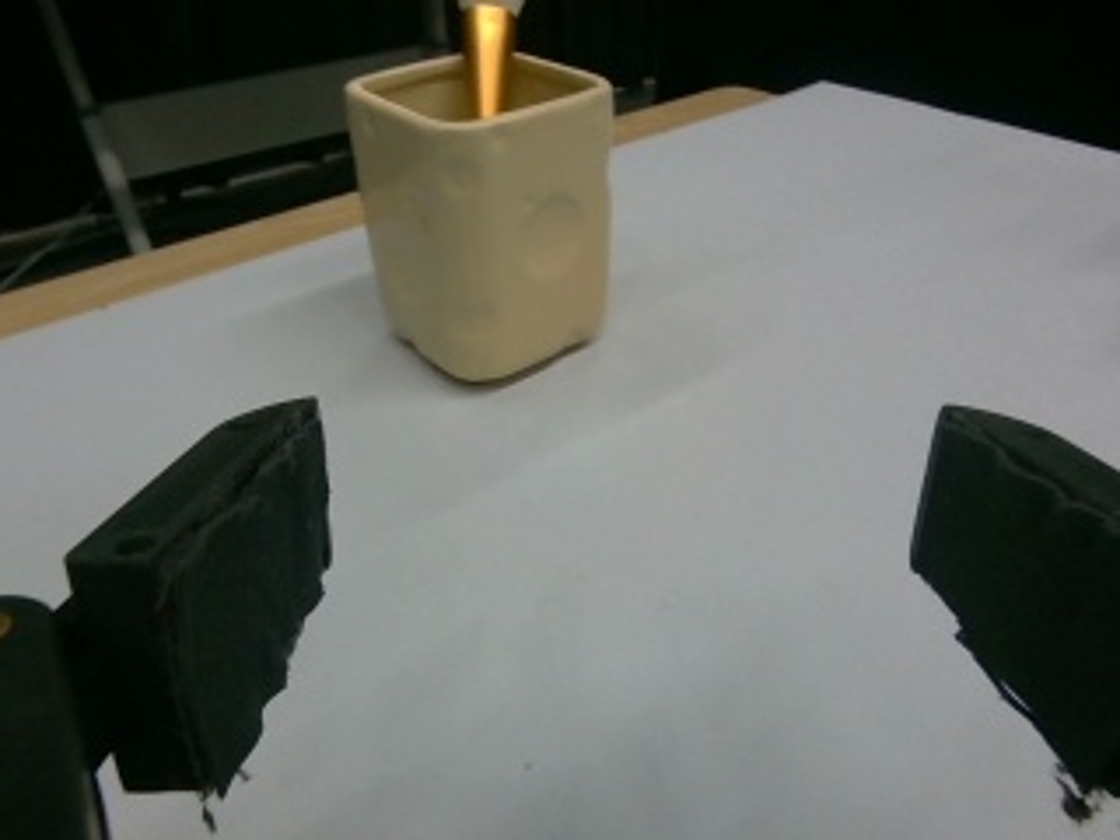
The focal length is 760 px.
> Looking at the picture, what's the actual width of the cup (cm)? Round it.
about 10 cm
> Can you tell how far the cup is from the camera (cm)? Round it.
about 26 cm
